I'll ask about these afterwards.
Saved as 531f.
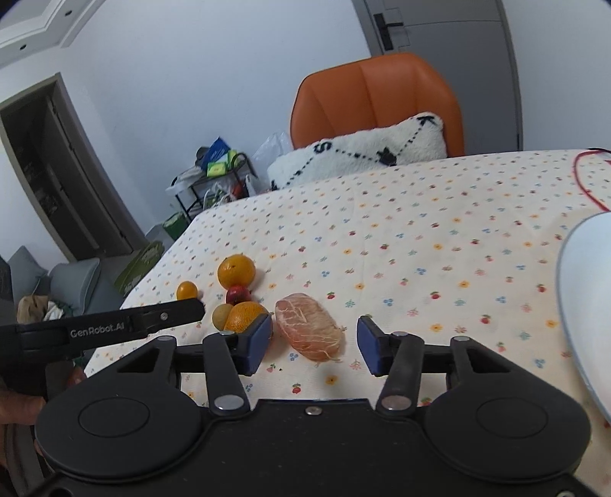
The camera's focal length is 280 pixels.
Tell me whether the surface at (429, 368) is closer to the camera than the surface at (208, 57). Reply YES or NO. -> YES.
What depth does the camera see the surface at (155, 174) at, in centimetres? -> 220.3 centimeters.
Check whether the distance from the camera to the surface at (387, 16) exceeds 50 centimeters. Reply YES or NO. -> YES.
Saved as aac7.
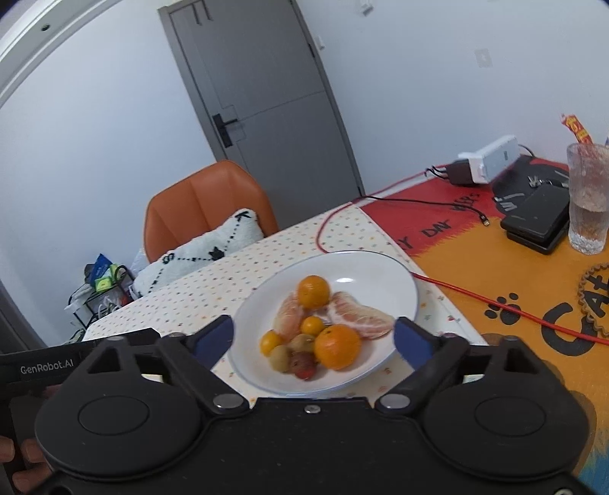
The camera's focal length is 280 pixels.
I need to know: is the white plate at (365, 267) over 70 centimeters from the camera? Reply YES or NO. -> NO.
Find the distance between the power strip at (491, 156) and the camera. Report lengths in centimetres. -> 42.2 centimeters.
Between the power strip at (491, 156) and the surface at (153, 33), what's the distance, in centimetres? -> 207.6 centimeters.
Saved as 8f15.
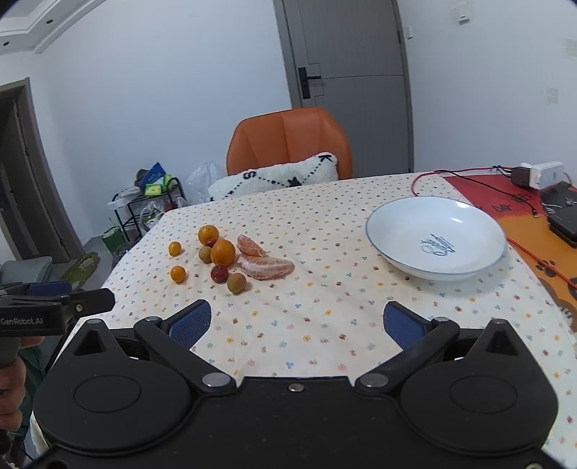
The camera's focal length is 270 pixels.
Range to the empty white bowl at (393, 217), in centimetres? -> 41.1 centimeters.
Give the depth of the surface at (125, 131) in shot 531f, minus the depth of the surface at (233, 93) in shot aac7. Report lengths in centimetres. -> 36.1 centimeters.
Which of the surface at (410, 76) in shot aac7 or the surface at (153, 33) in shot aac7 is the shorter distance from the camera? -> The surface at (410, 76) in shot aac7.
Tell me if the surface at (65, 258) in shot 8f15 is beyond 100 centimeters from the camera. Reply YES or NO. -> YES.
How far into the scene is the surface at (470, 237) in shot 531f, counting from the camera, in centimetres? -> 24.0 centimeters.
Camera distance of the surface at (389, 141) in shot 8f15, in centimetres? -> 188.7 centimeters.
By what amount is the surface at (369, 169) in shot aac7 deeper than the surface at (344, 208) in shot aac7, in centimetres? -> 119.6 centimeters.
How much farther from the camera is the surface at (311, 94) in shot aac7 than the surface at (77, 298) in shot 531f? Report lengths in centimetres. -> 60.0 centimeters.
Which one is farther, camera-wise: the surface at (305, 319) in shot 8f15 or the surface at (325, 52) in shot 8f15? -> The surface at (325, 52) in shot 8f15.
